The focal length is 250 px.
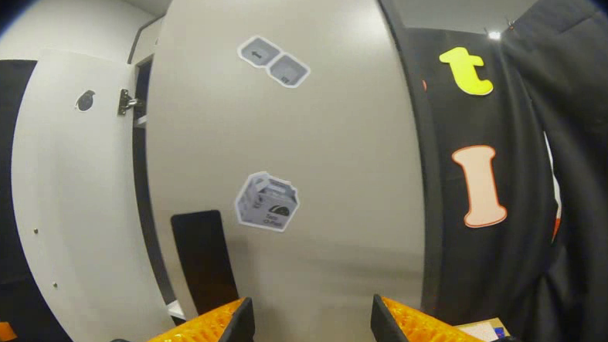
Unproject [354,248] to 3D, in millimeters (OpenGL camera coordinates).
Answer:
(57, -98, -257)

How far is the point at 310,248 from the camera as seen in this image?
261 mm

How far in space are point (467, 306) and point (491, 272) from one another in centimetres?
17.2

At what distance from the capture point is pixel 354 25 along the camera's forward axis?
267mm

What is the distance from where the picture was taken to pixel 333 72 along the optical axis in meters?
0.266

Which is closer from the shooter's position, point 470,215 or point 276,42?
point 276,42

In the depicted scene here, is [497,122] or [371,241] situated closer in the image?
[371,241]

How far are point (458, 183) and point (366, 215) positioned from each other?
2.135ft

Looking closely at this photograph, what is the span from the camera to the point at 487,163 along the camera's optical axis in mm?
699

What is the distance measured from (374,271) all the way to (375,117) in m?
0.199

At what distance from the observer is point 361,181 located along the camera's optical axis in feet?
0.850

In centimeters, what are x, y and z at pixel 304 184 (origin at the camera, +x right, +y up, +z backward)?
(0.1, -1.6, -26.4)

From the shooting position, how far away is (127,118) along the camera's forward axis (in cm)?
43.2

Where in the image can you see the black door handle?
(206, 261)

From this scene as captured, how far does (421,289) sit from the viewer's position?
0.245 meters

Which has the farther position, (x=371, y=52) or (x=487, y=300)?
(x=487, y=300)

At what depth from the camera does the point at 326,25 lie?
271 millimetres

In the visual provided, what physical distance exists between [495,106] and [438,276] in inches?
34.30
